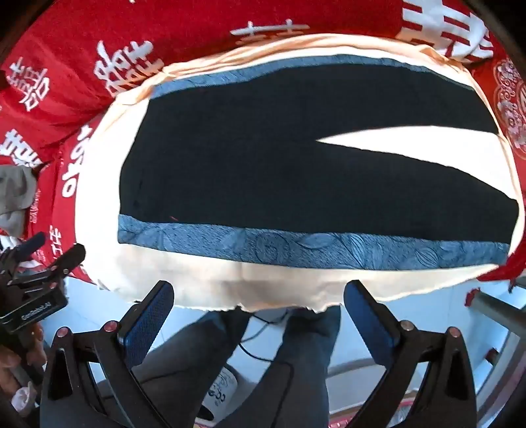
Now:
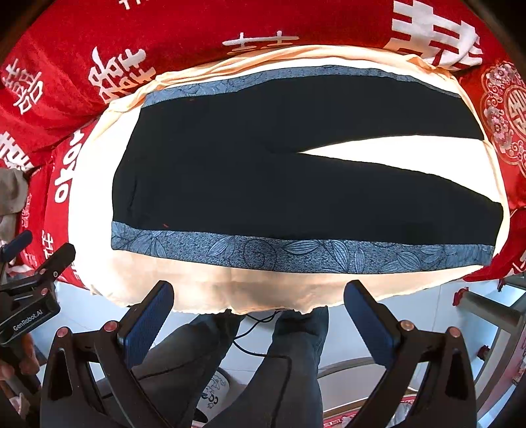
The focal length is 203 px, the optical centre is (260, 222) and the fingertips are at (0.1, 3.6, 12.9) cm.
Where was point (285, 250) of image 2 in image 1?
[299, 244]
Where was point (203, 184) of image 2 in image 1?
[213, 175]
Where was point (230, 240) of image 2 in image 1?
[240, 233]
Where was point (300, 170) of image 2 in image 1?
[315, 160]
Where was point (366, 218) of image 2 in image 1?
[385, 211]
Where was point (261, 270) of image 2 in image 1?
[274, 265]
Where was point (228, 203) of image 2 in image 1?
[240, 194]
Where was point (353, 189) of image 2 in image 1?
[372, 180]
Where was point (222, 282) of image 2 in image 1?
[232, 277]
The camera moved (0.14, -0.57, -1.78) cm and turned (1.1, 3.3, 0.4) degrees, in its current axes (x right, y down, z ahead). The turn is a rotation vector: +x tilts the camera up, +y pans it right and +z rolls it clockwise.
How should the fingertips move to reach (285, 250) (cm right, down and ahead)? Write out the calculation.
Match in image 1: (299, 244)
Lens distortion: small
Corrected for the turn = (299, 244) rotated by (-1.1, -3.3, -0.4) degrees = (287, 247)
Shift in y = 247 - 250 = -3 px, too small to triangulate
Estimated depth ≈ 29.5 cm
Right of the camera = (x - centre x) × depth / focal length = (285 - 260) × 29.5 / 203 = 3.6 cm
Down from the camera = (y - centre y) × depth / focal length = (250 - 222) × 29.5 / 203 = 4.1 cm
From the fingertips = (right, down, depth) - fingertips = (3.6, 4.1, 29.5) - (0.1, 3.6, 12.9) = (3.5, 0.5, 16.6) cm
Would the fingertips close on that exact spot? no
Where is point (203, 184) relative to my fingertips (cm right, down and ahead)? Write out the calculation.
Match in image 1: (213, 175)
Lens distortion: small
Corrected for the turn = (213, 175) rotated by (-1.1, -3.3, -0.4) degrees = (200, 179)
Shift in y = 179 - 184 = -5 px, too small to triangulate
Estimated depth ≈ 32.3 cm
Right of the camera ≈ -9.5 cm
Down from the camera ≈ -6.3 cm
From the fingertips = (right, down, depth) - fingertips = (-9.5, -6.3, 32.3) - (0.1, 3.6, 12.9) = (-9.6, -9.9, 19.4) cm
Would the fingertips close on that exact spot? no
